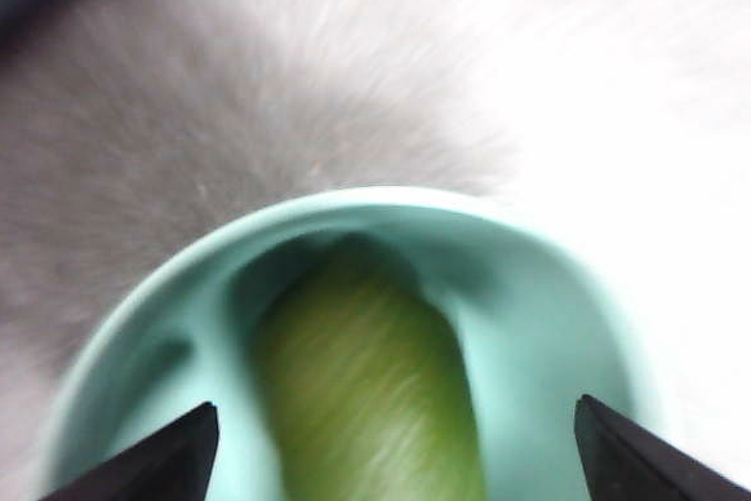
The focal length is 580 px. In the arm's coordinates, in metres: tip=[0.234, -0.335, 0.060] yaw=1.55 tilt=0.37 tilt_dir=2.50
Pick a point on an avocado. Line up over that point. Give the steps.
Avocado: at (370, 421)
Going straight down, the gripper lands at: (404, 415)
Gap right in the picture ≈ -0.007 m
Gap up in the picture ≈ 0.000 m
Picture right, in the arm's axes = (cos(yaw), sin(yaw)) = (cos(1.55), sin(1.55)) = (0.021, 1.000)
Picture up, in the arm's axes = (-sin(yaw), cos(yaw)) = (-1.000, 0.021)
Move = gap right · picture right + gap up · picture up = -0.007 · (0.021, 1.000) + 0.000 · (-1.000, 0.021) = (0.000, -0.007) m
Target = tip + move = (0.234, -0.335) + (0.000, -0.007) = (0.234, -0.342) m
Distance to move = √(0.000² + (-0.007)²) = 0.007 m
Lined up before moving (within 0.02 m)? 0.007 < 0.02, so yes
